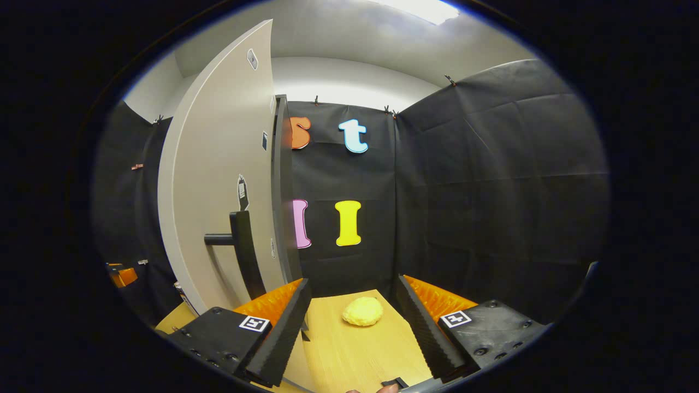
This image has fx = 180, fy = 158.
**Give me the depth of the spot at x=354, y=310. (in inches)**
The spot at x=354, y=310 sits about 21 in away.

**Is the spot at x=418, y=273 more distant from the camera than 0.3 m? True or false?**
True.

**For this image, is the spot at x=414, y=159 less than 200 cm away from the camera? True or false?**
True.

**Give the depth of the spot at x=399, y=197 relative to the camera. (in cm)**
Its depth is about 99 cm.

